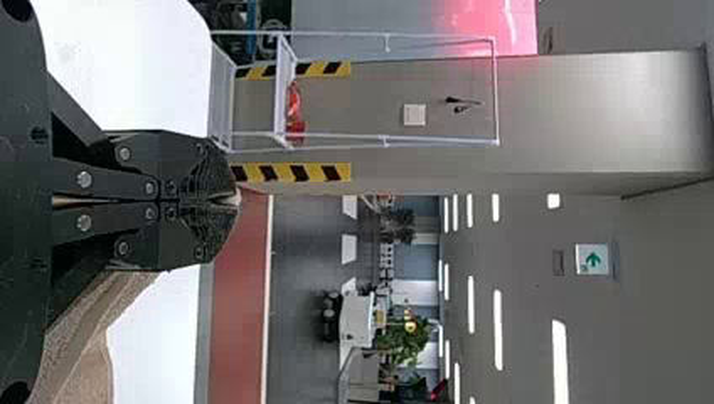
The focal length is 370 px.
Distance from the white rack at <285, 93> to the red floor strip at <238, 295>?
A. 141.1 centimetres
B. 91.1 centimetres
A.
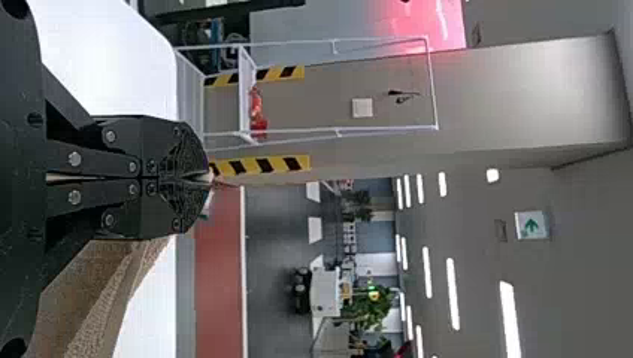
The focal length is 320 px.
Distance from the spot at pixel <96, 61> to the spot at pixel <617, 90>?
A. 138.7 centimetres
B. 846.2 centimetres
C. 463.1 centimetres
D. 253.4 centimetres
D.
